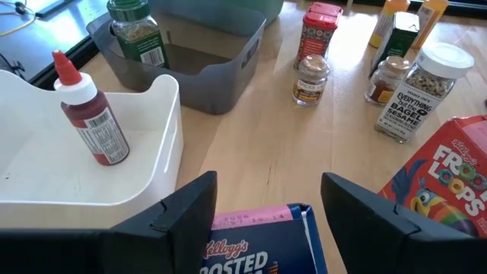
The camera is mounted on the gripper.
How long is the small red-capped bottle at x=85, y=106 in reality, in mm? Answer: 113 millimeters
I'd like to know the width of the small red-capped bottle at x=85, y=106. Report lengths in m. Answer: 0.035 meters
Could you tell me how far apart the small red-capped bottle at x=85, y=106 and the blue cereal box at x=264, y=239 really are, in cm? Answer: 19.0 centimeters
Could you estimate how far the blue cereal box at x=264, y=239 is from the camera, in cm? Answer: 10.0 centimeters
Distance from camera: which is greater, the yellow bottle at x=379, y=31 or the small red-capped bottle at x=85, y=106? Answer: the yellow bottle
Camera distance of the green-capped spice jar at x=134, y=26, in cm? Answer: 28.1 centimeters
